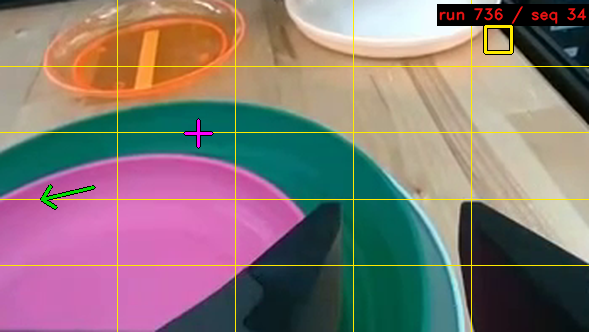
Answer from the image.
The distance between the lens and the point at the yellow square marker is 41.5 centimetres.
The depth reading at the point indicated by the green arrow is 27.8 centimetres.
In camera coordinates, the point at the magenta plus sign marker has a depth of 31.6 centimetres.
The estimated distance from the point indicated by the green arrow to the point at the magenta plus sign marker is 8.4 centimetres.
